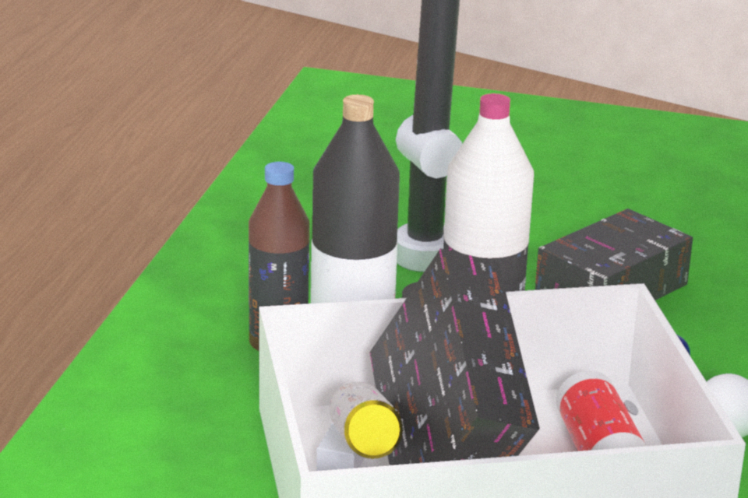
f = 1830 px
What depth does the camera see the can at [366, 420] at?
5.3 feet
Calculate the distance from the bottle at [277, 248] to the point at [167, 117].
8.2 feet
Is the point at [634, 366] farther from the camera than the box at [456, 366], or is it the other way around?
the point at [634, 366]
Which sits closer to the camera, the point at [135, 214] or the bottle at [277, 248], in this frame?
the bottle at [277, 248]
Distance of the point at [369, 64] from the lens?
15.4 feet
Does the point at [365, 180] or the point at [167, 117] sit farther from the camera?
the point at [167, 117]
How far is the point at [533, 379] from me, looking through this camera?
6.3 feet
